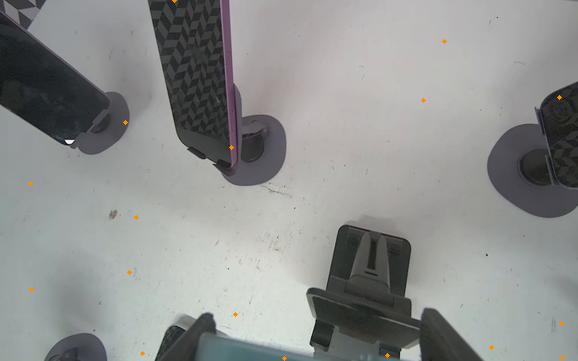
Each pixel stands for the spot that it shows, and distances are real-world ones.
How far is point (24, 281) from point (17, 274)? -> Around 1.5 cm.
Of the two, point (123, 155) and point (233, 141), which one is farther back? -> It's point (123, 155).
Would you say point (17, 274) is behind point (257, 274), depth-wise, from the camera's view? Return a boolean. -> true
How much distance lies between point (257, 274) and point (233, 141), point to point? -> Best guess: 12.9 cm.
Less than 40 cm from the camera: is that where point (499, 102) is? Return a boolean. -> true
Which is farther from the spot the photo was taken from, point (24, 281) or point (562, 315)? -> Point (24, 281) is the more distant one.
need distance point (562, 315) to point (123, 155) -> Just about 48.6 cm.
